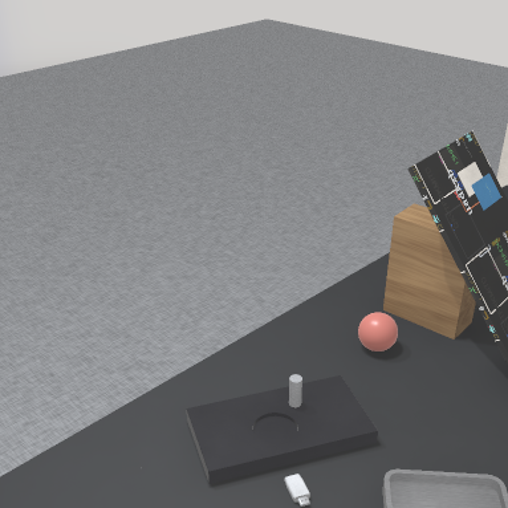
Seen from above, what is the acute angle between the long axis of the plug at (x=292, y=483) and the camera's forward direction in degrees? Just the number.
18
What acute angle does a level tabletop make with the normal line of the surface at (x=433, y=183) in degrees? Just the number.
39
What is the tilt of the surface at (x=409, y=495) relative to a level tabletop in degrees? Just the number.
0
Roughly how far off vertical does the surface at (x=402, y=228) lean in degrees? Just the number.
0
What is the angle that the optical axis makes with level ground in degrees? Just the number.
29
